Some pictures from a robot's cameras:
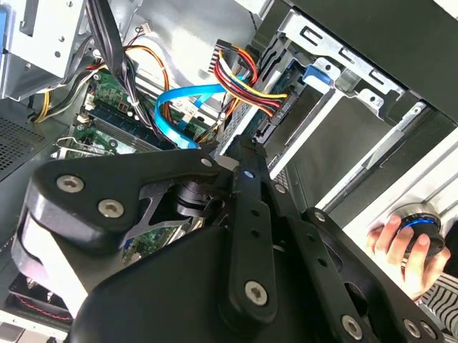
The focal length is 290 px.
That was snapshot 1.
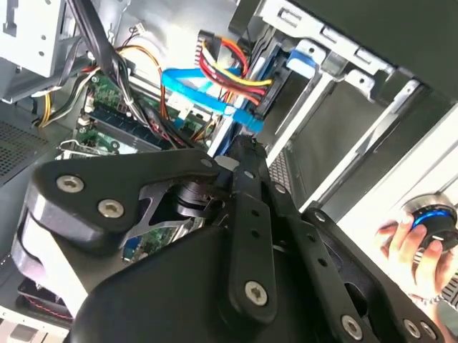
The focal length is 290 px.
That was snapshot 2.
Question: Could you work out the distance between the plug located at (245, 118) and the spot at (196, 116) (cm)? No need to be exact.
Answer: Approx. 17cm.

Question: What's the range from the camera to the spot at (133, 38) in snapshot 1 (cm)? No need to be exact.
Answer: Approx. 29cm.

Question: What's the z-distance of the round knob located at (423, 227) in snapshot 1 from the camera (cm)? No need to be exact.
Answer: Approx. 39cm.

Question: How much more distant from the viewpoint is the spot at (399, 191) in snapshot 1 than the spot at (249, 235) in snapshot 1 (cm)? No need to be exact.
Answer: Approx. 32cm.

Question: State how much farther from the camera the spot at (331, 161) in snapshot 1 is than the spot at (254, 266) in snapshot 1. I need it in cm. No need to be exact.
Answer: Approx. 19cm.

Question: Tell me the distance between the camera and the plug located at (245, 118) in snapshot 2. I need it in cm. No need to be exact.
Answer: Approx. 18cm.

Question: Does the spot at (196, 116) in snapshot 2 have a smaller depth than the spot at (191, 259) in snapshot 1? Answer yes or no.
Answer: No.

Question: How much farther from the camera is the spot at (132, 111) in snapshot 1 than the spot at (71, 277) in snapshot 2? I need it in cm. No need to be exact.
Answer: 27cm.

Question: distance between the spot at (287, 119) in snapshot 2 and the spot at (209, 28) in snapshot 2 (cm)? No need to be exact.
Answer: Approx. 17cm.

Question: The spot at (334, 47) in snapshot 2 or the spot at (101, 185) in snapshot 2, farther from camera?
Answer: The spot at (334, 47) in snapshot 2.

